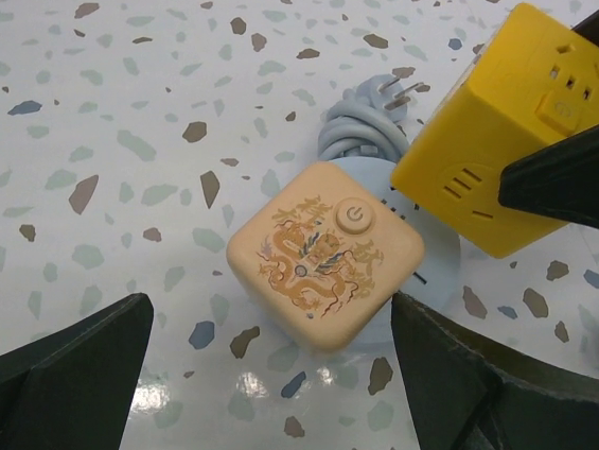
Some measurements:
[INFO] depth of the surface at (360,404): 20.8 centimeters
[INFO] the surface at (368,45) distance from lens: 34.1 centimeters
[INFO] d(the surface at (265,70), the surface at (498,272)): 21.5 centimeters
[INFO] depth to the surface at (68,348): 9.2 centimeters
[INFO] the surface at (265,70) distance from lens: 31.1 centimeters
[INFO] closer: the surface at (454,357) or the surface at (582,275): the surface at (454,357)
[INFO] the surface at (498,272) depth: 25.7 centimeters
